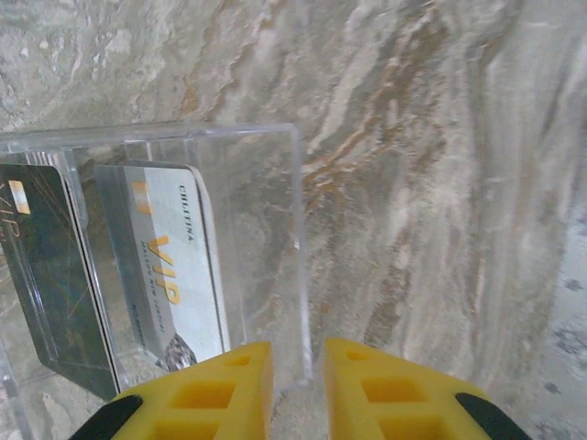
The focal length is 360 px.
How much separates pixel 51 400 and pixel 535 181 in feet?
1.139

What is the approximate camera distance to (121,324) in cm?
16.7

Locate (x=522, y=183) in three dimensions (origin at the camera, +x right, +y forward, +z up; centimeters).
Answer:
(17.8, 27.8, 2.9)

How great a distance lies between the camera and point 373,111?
0.662 ft

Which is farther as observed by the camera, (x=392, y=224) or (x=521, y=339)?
(x=521, y=339)

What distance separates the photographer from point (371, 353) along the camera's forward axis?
81 mm

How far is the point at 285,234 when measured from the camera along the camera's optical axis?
0.196 m

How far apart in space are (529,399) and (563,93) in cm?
30.7

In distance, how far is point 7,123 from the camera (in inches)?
5.21

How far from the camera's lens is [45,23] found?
130 millimetres

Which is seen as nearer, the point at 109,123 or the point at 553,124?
the point at 109,123

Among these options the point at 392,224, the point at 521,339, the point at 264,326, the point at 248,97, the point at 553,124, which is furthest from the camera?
the point at 521,339

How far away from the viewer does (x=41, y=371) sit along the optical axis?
0.159 m

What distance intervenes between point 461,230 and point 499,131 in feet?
0.245

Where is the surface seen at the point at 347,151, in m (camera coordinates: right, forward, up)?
(0.029, 0.201, 0.039)

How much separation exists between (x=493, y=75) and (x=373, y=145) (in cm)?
10.5

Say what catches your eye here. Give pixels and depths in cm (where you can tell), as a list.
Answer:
- dark card (46, 284): 12.5 cm
- clear stand (266, 210)
- whitish-silver card (170, 266): 12.2 cm

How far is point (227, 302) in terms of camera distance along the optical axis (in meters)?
0.191
